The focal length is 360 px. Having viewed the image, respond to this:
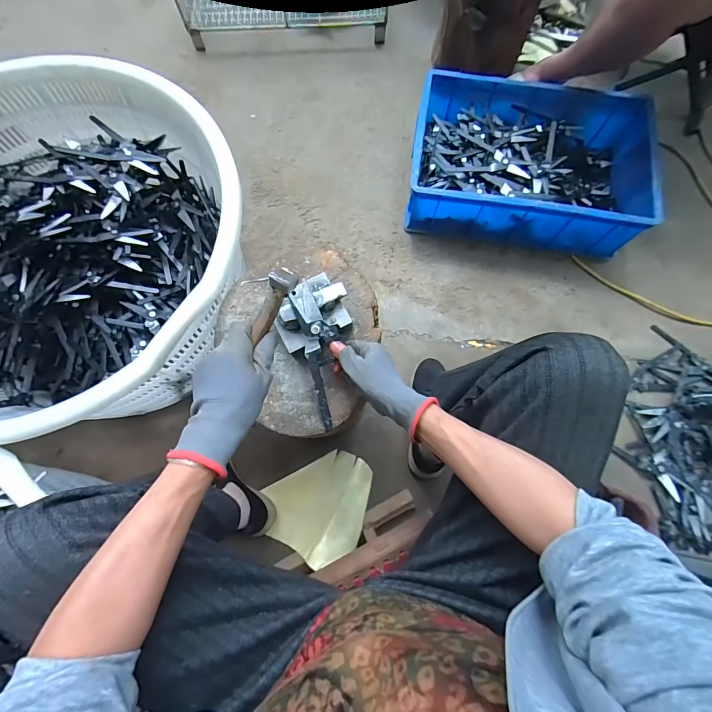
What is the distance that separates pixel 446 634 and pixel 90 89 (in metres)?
0.95

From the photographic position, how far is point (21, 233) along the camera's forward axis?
0.64 m

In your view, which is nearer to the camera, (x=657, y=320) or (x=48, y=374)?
(x=48, y=374)

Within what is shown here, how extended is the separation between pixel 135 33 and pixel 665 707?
1.77m

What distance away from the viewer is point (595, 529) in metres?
0.27

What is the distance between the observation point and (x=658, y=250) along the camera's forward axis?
2.810 feet

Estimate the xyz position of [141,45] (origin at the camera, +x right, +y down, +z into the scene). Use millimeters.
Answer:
(-664, -959, 1117)

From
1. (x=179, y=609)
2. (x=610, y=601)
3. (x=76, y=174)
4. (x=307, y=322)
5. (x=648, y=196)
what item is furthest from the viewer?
(x=648, y=196)

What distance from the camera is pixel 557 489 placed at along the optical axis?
310 millimetres

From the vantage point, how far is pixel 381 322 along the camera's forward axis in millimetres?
831

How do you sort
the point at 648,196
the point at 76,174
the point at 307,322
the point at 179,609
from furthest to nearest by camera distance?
the point at 648,196, the point at 76,174, the point at 307,322, the point at 179,609

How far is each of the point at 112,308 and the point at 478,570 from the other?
0.79 m

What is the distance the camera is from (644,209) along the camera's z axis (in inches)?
30.16

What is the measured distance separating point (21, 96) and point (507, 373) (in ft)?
3.14

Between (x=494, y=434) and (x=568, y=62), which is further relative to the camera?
(x=568, y=62)

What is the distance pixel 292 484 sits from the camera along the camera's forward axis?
759mm

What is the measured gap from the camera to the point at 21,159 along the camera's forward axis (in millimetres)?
724

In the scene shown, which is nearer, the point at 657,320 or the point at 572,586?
the point at 572,586

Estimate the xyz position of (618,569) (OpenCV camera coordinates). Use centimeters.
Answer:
(17.5, 14.2, 24.1)

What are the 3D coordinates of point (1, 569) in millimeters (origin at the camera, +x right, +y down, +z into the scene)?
(-279, 168, 284)

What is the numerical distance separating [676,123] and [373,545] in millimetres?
1352

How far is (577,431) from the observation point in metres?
0.34

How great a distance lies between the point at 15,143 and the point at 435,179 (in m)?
0.87
